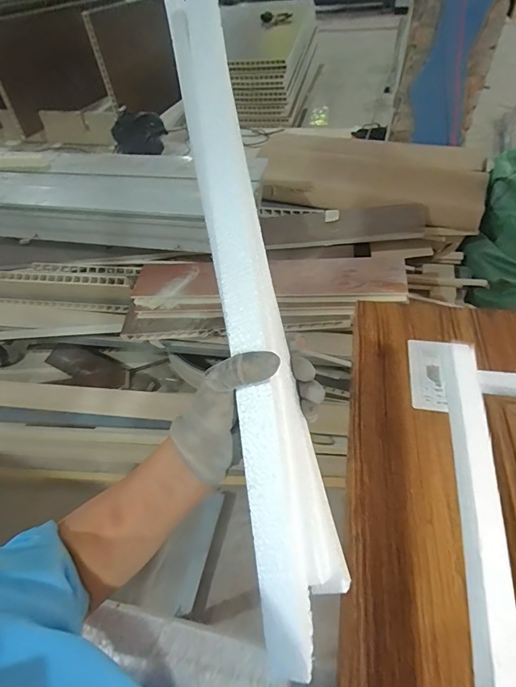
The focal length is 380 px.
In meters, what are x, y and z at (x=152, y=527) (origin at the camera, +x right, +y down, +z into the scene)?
(-0.094, 0.164, 0.335)

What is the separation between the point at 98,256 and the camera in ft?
5.469

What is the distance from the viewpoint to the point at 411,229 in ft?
4.501

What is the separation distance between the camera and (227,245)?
34.0 centimetres

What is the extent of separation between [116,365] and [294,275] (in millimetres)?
1045

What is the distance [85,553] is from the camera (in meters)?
0.330

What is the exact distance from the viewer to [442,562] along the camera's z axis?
0.347 m

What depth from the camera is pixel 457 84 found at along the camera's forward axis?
1577mm

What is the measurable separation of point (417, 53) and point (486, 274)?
934 millimetres

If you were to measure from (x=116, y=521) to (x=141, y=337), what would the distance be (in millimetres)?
1186

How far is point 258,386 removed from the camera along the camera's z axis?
0.998 ft

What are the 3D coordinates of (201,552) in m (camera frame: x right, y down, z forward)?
(-0.194, 0.711, 1.285)

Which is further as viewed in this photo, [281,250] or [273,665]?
[281,250]

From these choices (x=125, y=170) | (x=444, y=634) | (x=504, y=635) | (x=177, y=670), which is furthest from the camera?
(x=125, y=170)

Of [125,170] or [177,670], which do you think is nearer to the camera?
[177,670]

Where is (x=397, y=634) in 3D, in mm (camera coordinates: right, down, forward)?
(117, 245, 317)

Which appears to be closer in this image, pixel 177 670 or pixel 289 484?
pixel 289 484

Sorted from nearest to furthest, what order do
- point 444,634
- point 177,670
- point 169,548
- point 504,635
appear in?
1. point 504,635
2. point 444,634
3. point 177,670
4. point 169,548

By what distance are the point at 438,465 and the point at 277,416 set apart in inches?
8.88

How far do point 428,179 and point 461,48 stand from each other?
1.523ft

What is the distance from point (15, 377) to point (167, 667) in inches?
76.23

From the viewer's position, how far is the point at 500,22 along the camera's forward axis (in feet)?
4.632

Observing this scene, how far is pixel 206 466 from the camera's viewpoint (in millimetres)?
317
